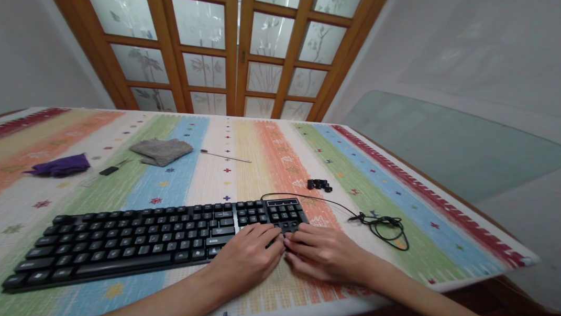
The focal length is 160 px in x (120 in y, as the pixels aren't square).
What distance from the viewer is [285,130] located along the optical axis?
30.32 inches

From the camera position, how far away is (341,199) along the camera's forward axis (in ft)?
1.42

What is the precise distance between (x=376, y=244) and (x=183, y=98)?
2.26 metres

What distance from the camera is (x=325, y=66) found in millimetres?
1967

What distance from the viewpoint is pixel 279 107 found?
2.24 metres

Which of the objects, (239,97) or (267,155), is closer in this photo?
(267,155)

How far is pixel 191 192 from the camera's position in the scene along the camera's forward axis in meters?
0.35

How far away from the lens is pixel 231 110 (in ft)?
7.08

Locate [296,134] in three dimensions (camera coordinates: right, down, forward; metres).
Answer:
(0.068, -0.137, 0.753)

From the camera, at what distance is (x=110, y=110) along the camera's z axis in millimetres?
619

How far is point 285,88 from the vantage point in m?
2.08

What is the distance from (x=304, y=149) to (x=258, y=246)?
484 mm

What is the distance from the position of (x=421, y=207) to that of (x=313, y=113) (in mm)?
2145

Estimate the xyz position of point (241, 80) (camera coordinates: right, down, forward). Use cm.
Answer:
(-43.4, -112.4, 184.5)

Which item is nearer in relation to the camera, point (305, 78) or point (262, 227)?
point (262, 227)

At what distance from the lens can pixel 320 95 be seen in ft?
7.22

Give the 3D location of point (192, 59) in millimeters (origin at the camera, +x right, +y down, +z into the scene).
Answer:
(-870, -1274, 1615)

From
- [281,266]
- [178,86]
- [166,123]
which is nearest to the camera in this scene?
[281,266]

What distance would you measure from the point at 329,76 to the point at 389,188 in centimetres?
206.8

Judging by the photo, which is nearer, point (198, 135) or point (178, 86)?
point (198, 135)

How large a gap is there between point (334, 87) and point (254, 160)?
6.971ft

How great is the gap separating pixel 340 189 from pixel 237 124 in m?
0.55

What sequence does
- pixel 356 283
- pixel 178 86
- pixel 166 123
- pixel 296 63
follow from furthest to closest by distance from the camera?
pixel 296 63
pixel 178 86
pixel 166 123
pixel 356 283
